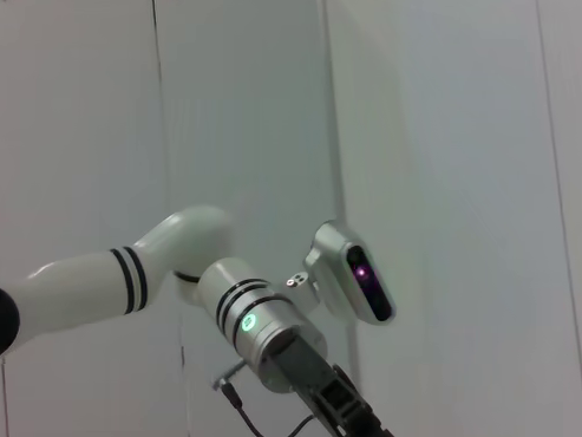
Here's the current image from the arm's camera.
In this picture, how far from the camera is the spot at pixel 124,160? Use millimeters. Approximately 1451 millimeters.
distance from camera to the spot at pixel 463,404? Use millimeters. Looks like 1012 millimeters.
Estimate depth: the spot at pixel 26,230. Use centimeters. Depth: 144.1 centimeters.
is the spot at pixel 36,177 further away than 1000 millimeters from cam yes
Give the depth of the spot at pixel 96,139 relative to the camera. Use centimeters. Maybe 144.9 centimeters.
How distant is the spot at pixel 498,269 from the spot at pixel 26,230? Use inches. I get 38.0 inches.
